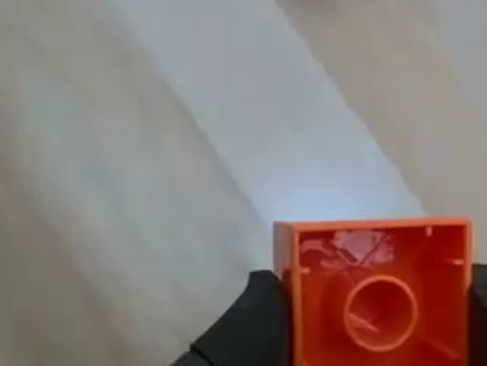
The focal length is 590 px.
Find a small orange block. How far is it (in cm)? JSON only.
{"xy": [377, 274], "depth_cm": 9.6}
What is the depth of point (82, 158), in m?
0.18
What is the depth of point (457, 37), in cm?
19.4
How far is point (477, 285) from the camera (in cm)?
9.4
